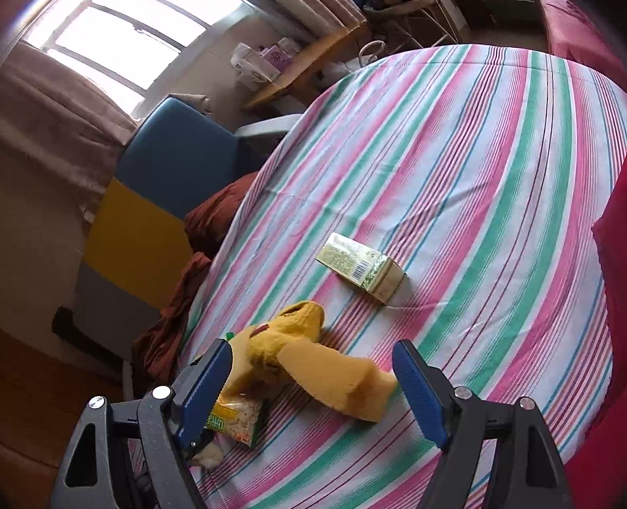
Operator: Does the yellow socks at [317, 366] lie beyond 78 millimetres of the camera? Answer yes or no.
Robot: Yes
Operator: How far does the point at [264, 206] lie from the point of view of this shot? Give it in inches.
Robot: Around 15.8 inches.
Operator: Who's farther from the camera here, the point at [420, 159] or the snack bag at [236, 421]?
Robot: The farther one is the point at [420, 159].
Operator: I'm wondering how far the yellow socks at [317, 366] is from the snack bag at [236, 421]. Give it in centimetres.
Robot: Just about 14.2 centimetres.
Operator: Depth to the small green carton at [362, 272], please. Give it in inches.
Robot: I'd estimate 7.2 inches.
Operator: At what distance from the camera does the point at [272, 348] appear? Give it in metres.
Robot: It's roughly 0.183 metres from the lens.
